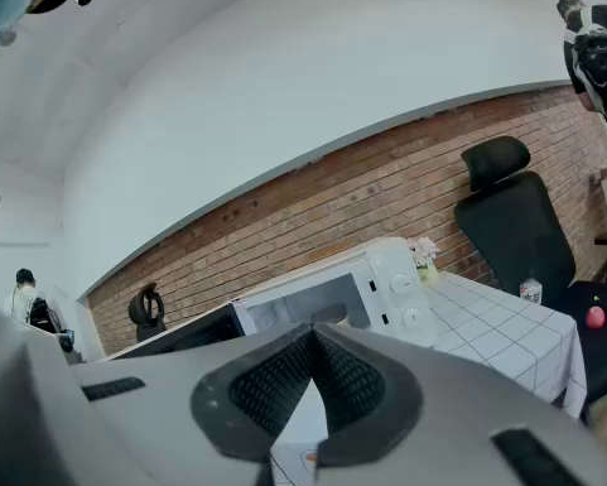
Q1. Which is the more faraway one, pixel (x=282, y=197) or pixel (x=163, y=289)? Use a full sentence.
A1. Measured from the camera, the farther of pixel (x=282, y=197) and pixel (x=163, y=289) is pixel (x=163, y=289).

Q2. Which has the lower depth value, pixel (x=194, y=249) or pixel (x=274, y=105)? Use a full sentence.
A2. Of pixel (x=194, y=249) and pixel (x=274, y=105), the one in front from the camera's view is pixel (x=274, y=105).

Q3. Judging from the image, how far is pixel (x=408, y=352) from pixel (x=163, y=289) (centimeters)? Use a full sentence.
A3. The estimated distance from pixel (x=163, y=289) to pixel (x=408, y=352) is 152.0 cm.

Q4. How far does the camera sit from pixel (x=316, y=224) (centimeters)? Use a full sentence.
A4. Looking through the camera, pixel (x=316, y=224) is about 88.2 cm away.

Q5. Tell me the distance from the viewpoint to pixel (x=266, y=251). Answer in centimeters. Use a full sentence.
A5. The depth at pixel (x=266, y=251) is 94.4 cm.

